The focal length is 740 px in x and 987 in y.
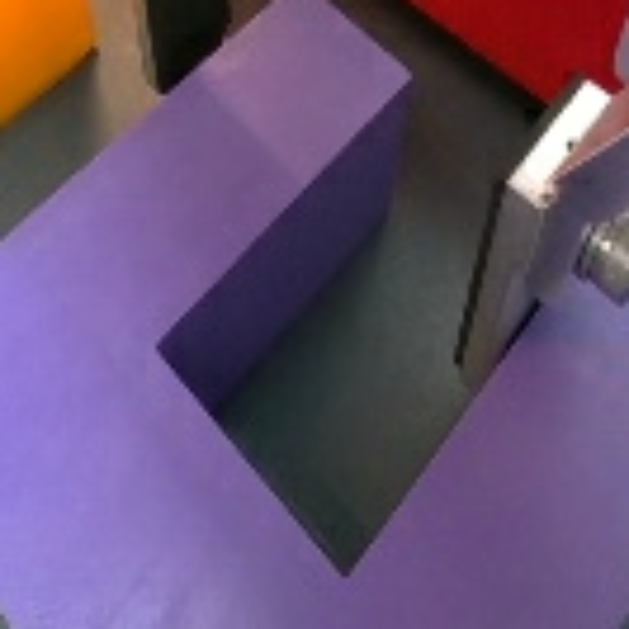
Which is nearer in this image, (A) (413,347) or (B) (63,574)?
(B) (63,574)

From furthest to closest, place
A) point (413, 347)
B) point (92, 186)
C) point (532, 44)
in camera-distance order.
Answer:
point (532, 44) → point (413, 347) → point (92, 186)

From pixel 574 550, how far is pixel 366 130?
66 millimetres

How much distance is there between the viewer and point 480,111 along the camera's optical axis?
0.595 feet

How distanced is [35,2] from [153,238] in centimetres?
6.8

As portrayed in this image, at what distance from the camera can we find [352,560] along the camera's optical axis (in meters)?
0.13

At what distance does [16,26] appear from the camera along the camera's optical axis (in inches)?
6.32

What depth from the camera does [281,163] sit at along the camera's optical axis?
13.2 cm

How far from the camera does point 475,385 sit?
0.14 m

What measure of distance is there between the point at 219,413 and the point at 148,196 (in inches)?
1.39

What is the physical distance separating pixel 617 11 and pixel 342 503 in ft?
0.31

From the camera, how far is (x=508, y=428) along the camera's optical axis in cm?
12.4

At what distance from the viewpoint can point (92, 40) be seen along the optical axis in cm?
18.0

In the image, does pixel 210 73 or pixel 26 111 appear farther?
pixel 26 111

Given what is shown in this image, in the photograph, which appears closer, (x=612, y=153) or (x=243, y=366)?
(x=612, y=153)

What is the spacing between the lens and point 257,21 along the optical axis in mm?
149

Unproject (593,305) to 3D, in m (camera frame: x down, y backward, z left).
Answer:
(-0.001, -0.135, -0.050)

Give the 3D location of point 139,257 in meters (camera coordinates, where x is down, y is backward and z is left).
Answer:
(-0.007, -0.121, 0.029)

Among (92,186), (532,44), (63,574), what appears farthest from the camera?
(532,44)

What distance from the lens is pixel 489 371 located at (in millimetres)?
137

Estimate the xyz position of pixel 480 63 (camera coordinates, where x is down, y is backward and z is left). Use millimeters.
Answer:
(-47, -188, -42)

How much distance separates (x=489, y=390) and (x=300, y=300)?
0.138ft

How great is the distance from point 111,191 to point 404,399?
0.06 m
